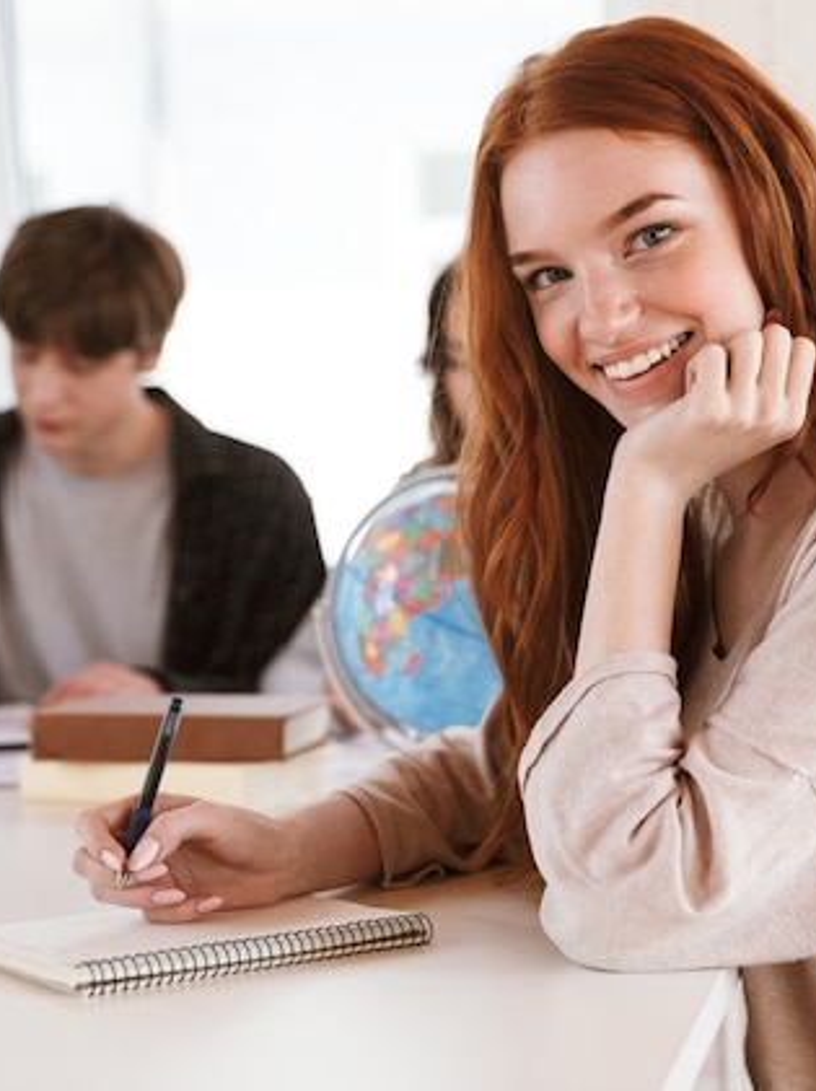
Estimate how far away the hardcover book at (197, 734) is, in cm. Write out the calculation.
Endpoints: (30, 731), (331, 727)
Actual size ~ 27.1 cm
Size in the image = sqrt((331 - 30)**2 + (731 - 727)**2) = 301 px
Focal length ~ 1800 px
Depth = focal length * actual size / size in the image = 1800 * 27.1 / 301 = 162.1 cm
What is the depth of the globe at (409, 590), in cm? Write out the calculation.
Endpoints: (410, 474), (464, 727)
Actual size ~ 24.2 cm
Size in the image = sqrt((464 - 410)**2 + (727 - 474)**2) = 259 px
Depth = focal length * actual size / size in the image = 1800 * 24.2 / 259 = 168.2 cm
